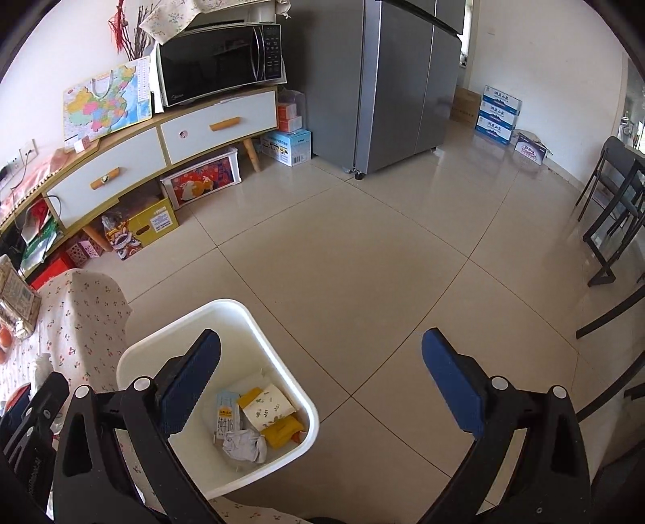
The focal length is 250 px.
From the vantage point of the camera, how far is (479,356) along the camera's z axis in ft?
1.688

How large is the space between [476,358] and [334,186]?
2.697 ft

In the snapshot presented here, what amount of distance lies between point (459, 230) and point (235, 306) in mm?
841

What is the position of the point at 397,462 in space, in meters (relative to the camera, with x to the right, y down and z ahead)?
(0.153, 0.411, 0.371)

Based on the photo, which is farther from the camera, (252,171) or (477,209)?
(252,171)

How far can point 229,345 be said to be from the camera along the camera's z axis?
37.1 cm

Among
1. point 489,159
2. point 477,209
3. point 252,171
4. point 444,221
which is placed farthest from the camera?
point 489,159

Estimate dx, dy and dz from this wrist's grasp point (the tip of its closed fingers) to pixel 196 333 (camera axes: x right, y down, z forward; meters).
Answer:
(-0.180, 0.063, 0.181)

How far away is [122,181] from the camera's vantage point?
2.039 feet

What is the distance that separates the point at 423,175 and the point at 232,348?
3.689 feet

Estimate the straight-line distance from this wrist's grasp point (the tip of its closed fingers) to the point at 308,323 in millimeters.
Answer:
478

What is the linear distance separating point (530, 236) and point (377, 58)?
3.238 ft

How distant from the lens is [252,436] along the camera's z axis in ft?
1.231

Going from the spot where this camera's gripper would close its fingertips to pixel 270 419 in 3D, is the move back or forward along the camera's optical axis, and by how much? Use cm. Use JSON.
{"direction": "forward", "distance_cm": 24.1}

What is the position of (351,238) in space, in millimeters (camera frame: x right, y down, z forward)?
(93, -79, 792)

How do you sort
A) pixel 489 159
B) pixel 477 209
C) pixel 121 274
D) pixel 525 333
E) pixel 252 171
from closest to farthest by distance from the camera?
pixel 525 333 → pixel 121 274 → pixel 477 209 → pixel 252 171 → pixel 489 159

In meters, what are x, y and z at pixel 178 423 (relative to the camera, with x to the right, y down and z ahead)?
(-0.050, 0.055, 0.062)

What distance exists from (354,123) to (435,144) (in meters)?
0.719

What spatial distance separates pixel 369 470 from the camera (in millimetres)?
365

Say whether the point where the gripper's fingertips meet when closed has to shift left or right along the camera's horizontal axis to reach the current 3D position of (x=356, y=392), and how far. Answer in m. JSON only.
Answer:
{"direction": "right", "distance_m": 0.072}

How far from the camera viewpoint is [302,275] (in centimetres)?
69.1

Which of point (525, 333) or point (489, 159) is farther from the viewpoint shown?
point (489, 159)

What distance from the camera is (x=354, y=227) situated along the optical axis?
2.711ft

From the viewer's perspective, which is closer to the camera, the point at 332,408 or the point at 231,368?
the point at 231,368

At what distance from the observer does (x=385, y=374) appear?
0.508 m

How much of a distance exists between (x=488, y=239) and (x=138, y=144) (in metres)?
1.318

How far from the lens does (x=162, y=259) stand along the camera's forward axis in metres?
0.714
